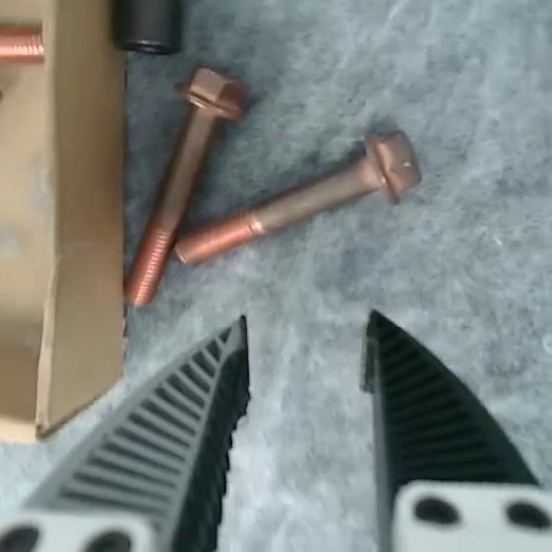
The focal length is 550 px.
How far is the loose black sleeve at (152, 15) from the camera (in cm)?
15.9
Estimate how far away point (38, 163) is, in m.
0.19
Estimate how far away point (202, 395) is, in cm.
10.4
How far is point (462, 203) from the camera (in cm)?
16.0
